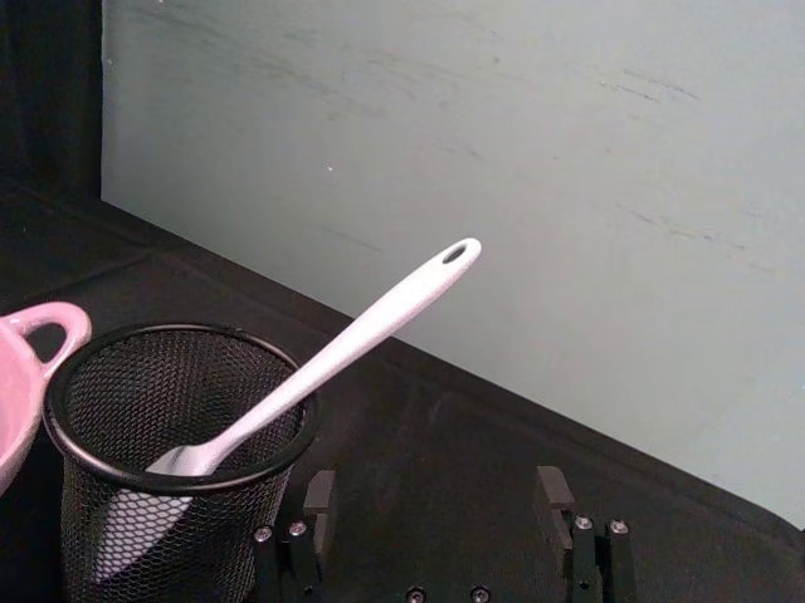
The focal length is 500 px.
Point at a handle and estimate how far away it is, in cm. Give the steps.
Location: (434, 277)
Endpoints: (219, 449), (478, 242)
Span in pixels = √((478 − 219)² + (449 − 242)²) = 332 px
Actual span ≈ 13.4 cm
Depth = focal length × actual span / span in pixels = 500 × 13.4 / 332 = 20.2 cm
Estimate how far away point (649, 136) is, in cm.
60.6
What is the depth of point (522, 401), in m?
0.423
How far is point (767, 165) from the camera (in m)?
0.583
